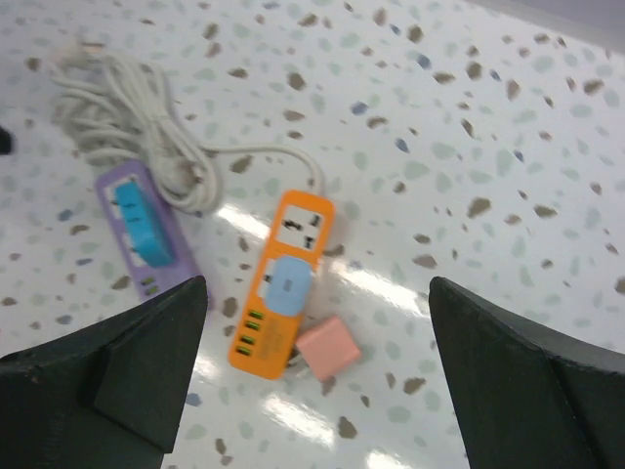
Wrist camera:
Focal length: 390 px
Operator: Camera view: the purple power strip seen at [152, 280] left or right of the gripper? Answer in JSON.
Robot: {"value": "left"}
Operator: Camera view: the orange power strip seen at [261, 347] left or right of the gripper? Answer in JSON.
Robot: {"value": "left"}
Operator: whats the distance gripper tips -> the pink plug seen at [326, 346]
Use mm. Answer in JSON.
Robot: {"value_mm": 181}
